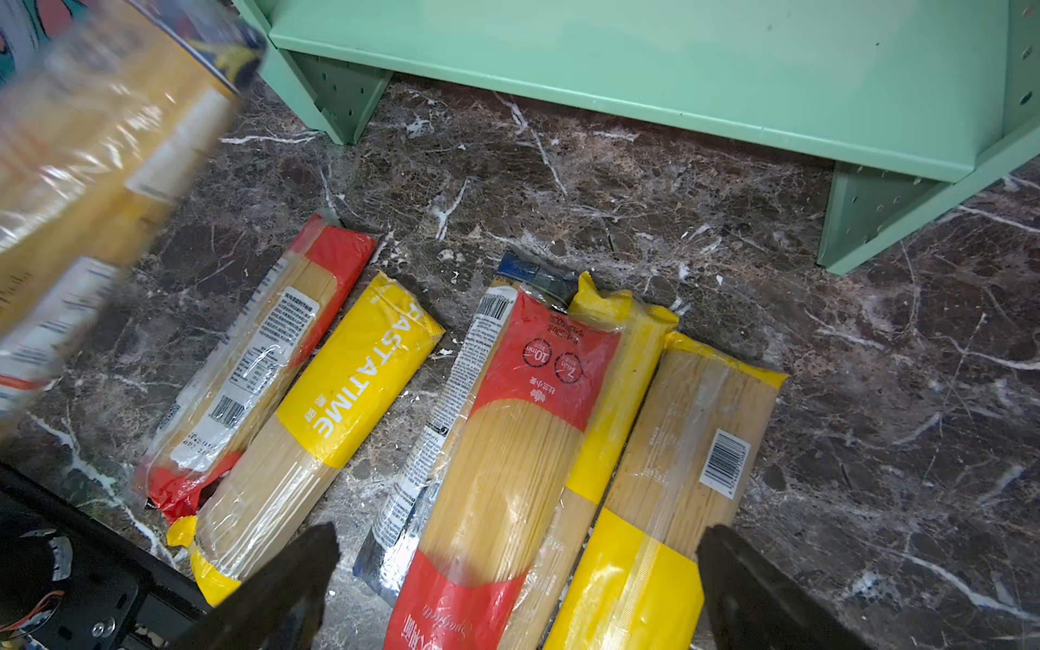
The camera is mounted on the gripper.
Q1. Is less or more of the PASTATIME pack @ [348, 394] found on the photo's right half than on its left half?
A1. less

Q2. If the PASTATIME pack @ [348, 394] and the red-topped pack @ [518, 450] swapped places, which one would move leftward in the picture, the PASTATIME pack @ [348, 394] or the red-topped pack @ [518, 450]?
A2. the red-topped pack

